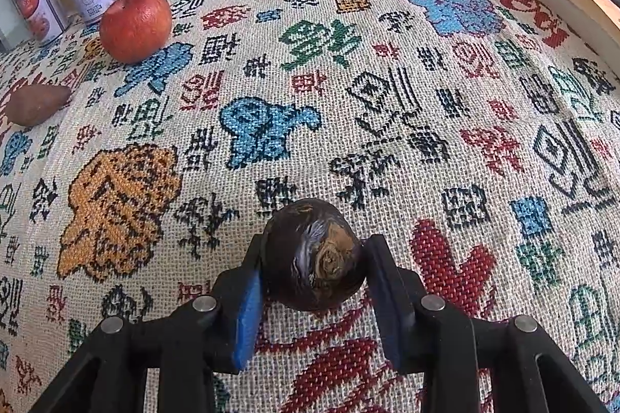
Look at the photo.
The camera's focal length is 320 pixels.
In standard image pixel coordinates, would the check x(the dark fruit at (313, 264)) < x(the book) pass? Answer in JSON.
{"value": "yes"}

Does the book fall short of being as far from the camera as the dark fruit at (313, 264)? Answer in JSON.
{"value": "no"}

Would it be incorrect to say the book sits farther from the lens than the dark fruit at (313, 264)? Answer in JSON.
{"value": "no"}

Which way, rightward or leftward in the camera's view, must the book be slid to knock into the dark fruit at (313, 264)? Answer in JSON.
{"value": "leftward"}

